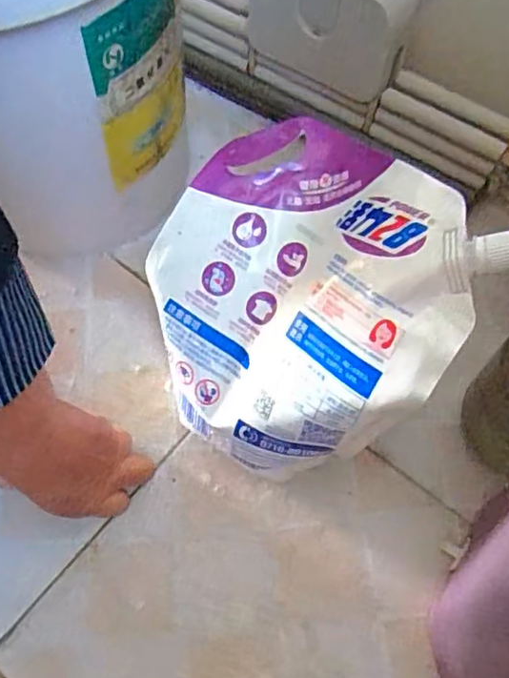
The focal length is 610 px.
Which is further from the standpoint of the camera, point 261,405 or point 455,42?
point 455,42

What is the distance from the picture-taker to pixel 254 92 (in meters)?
0.620

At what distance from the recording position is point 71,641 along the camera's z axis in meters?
0.422

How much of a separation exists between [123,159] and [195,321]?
0.152 metres

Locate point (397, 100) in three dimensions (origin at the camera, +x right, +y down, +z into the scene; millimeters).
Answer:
(125, -209, 545)

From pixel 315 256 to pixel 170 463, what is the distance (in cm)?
20.2

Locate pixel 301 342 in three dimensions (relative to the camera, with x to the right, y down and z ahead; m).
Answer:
(0.030, 0.003, 0.389)

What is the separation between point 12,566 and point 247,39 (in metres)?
0.510

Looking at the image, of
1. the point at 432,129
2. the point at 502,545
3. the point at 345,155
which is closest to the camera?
the point at 502,545

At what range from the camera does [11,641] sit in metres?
0.422

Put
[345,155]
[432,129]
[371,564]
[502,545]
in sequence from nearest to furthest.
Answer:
[502,545], [345,155], [371,564], [432,129]

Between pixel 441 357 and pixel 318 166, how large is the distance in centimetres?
15.5

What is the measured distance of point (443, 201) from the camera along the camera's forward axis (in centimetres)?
34.2

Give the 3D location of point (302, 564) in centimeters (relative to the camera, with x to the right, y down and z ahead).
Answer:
(3.6, 16.9, 45.2)

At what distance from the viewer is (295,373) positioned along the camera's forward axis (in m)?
0.392

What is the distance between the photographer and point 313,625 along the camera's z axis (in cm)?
43.3

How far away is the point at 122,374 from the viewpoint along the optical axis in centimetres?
51.3

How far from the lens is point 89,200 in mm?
502

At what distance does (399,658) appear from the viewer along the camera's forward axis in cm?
42.1

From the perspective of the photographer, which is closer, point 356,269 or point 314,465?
point 356,269

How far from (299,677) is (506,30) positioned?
0.547m

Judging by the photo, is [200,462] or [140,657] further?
[200,462]

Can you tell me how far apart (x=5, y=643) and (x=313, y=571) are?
22.8 centimetres
